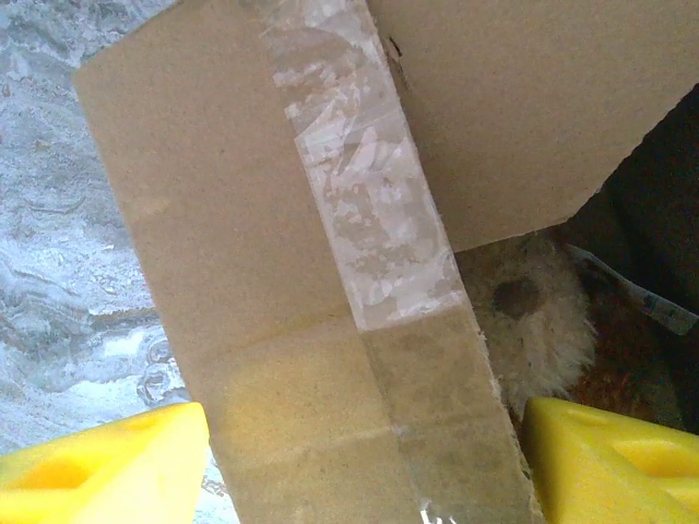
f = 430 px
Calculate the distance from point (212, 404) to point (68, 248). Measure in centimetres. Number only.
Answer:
27.8
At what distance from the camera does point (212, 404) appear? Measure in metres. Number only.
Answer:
0.085
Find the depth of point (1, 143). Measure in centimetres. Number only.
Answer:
30.4
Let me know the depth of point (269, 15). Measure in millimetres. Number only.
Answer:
75
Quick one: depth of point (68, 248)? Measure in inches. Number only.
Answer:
11.8
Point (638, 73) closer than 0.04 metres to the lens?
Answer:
Nope.
